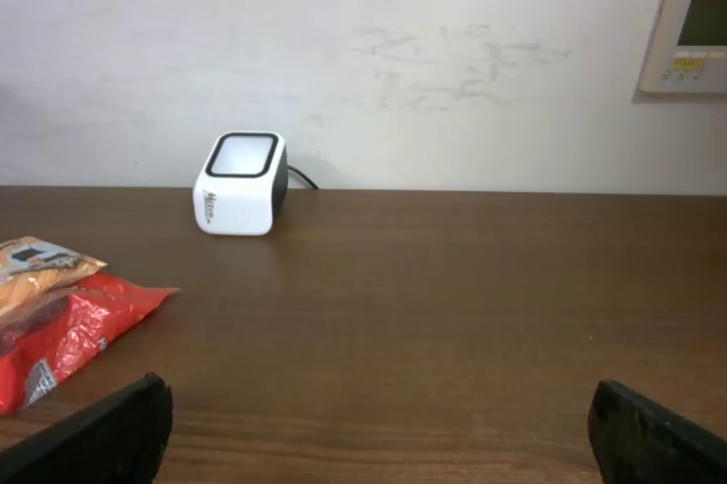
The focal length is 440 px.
To center on the yellow printed snack bag located at x=10, y=273, the arm must translate left.
The gripper's remaining advance to be level with the yellow printed snack bag located at x=10, y=273 is 24 cm.
